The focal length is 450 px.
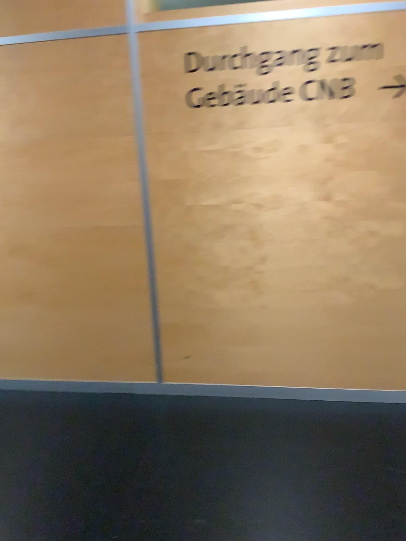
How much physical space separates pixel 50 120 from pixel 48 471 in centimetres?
182

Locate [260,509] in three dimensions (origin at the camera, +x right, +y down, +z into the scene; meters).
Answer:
(0.24, 1.02, 1.86)

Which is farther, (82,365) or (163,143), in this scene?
(82,365)

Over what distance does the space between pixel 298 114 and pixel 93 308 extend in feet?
5.29

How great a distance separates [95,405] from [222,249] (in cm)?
122

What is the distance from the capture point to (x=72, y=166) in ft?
8.26

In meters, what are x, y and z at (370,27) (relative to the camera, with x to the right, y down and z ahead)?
(0.81, -1.14, 2.15)

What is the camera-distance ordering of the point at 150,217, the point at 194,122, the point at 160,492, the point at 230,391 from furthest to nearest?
the point at 230,391, the point at 150,217, the point at 194,122, the point at 160,492

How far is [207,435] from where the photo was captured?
2.37 meters

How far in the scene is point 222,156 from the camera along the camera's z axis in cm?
240

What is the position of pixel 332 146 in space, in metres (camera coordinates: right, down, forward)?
(0.67, -0.61, 2.31)

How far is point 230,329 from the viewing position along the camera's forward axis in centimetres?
265

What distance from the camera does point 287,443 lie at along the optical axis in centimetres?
226

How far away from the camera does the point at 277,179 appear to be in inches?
94.3

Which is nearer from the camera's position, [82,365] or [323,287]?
[323,287]

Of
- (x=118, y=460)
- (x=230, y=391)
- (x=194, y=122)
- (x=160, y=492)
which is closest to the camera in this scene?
(x=160, y=492)

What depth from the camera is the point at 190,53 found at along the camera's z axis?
89.7 inches

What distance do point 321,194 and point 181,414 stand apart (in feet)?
4.81

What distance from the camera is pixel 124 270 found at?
2.63 meters

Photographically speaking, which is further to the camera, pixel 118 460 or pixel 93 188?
pixel 93 188

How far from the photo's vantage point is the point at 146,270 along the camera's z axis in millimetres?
2615

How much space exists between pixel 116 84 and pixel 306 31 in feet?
3.28

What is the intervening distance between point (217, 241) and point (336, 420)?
118 cm
